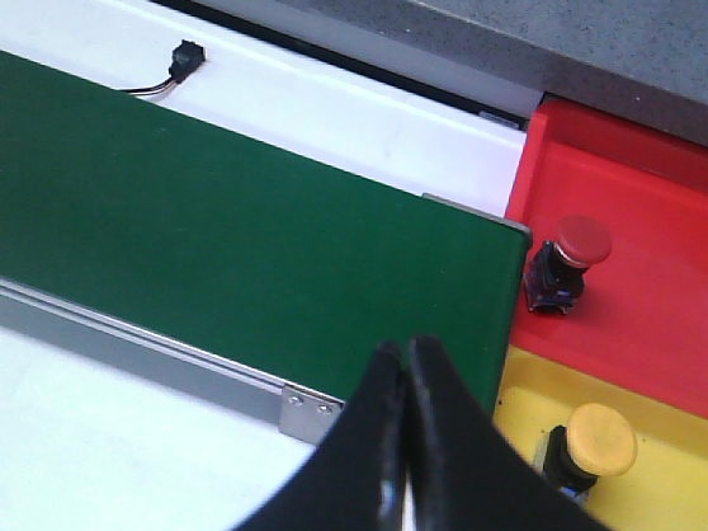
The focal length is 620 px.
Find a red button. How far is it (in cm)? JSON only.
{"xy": [585, 239], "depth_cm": 40.6}
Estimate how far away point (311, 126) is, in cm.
52.9
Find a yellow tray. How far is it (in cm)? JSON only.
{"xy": [703, 479], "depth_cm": 40.4}
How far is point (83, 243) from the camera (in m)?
0.35
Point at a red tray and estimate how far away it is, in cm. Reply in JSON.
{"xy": [692, 318], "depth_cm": 48.1}
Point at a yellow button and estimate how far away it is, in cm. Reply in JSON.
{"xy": [602, 442], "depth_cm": 32.9}
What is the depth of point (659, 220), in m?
0.54
